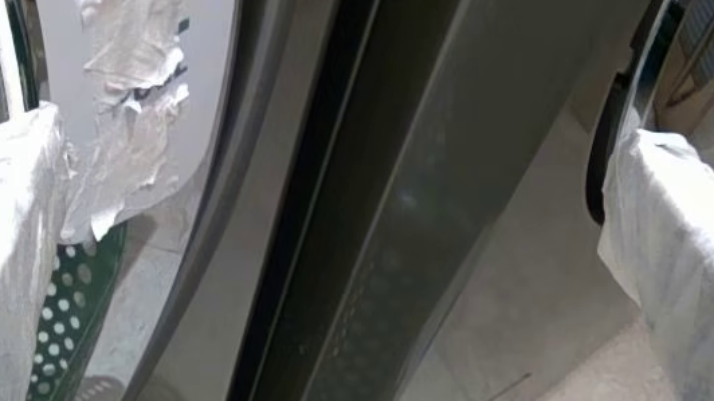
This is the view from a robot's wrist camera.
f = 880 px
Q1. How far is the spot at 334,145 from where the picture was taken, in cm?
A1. approximately 32.6 cm

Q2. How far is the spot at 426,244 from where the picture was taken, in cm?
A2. approximately 38.1 cm

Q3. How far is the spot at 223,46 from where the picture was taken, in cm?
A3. approximately 17.8 cm

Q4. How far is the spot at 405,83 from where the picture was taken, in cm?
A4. approximately 30.1 cm

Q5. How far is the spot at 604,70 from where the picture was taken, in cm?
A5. approximately 33.3 cm

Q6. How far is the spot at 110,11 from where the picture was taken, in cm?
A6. approximately 14.4 cm

